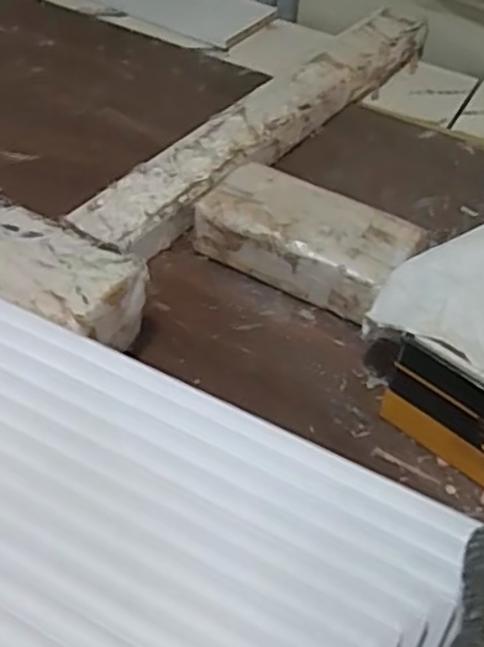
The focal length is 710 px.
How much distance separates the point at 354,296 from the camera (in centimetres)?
64.1

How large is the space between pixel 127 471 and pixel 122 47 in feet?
2.46

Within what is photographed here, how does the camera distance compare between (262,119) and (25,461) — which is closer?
(25,461)

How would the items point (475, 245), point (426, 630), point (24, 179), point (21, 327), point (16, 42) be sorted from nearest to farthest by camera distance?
point (426, 630)
point (21, 327)
point (475, 245)
point (24, 179)
point (16, 42)

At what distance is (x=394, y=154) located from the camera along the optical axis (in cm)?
89.6

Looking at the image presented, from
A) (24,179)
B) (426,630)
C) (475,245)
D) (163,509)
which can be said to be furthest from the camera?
(24,179)

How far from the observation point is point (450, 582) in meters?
0.39

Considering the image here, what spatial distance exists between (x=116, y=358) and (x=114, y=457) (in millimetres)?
78

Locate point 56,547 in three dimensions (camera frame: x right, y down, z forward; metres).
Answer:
(-0.104, 0.125, 0.395)

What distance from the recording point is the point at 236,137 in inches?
31.54

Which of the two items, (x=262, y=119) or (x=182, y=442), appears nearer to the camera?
(x=182, y=442)

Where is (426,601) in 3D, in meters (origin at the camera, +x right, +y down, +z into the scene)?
(0.099, 0.150, 0.382)

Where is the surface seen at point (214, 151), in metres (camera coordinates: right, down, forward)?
(-0.031, -0.188, 0.780)

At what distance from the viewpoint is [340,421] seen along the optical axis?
587 millimetres

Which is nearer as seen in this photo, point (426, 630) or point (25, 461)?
point (426, 630)

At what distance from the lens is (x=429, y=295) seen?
0.56 meters

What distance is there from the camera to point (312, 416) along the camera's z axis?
0.59 metres

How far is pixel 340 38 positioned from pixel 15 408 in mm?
779

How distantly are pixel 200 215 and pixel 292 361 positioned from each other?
0.17 m

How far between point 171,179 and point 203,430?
0.37 m

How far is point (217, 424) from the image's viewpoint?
45.5 cm

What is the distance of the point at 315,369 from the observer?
0.62 m

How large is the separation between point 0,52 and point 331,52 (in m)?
0.45
